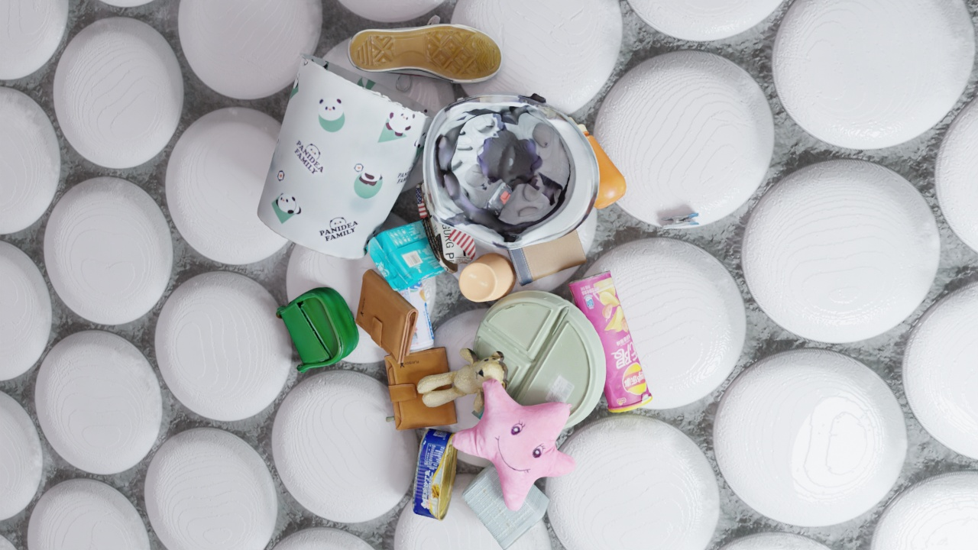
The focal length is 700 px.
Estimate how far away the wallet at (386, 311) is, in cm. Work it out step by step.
Endpoints: (367, 270), (400, 363)
Real span: about 16.2 cm
Apparent span = sqrt((400 - 367)^2 + (363 - 270)^2) = 99 px
Depth = focal length * real span / apparent span = 700 * 16.2 / 99 = 114.5 cm
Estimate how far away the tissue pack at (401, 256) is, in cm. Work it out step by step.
Endpoints: (390, 228), (417, 285)
Real span: about 10.0 cm
Apparent span = sqrt((417 - 390)^2 + (285 - 228)^2) = 63 px
Depth = focal length * real span / apparent span = 700 * 10.0 / 63 = 111.1 cm
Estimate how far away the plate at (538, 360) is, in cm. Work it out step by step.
Endpoints: (498, 300), (591, 412)
Real span: about 22.9 cm
Apparent span = sqrt((591 - 498)^2 + (412 - 300)^2) = 146 px
Depth = focal length * real span / apparent span = 700 * 22.9 / 146 = 109.8 cm
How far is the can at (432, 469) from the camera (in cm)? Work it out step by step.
Endpoints: (441, 430), (430, 517)
Real span: about 14.6 cm
Apparent span = sqrt((441 - 430)^2 + (517 - 430)^2) = 88 px
Depth = focal length * real span / apparent span = 700 * 14.6 / 88 = 116.1 cm
